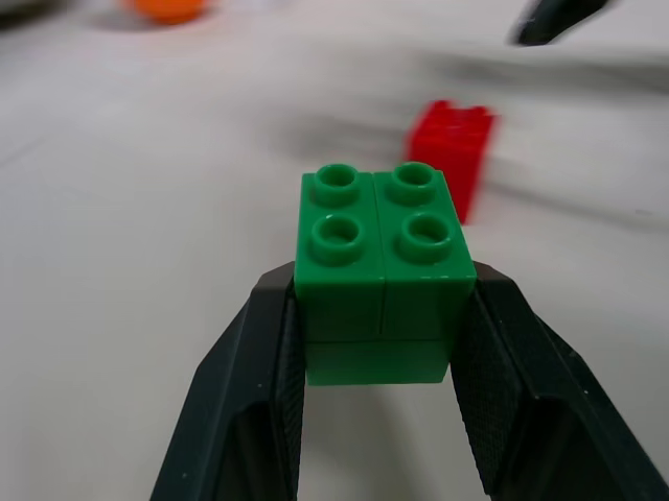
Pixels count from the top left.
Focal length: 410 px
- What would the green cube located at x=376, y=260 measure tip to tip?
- 48 mm
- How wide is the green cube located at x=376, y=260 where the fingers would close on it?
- 33 mm
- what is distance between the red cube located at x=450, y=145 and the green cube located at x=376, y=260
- 103 mm
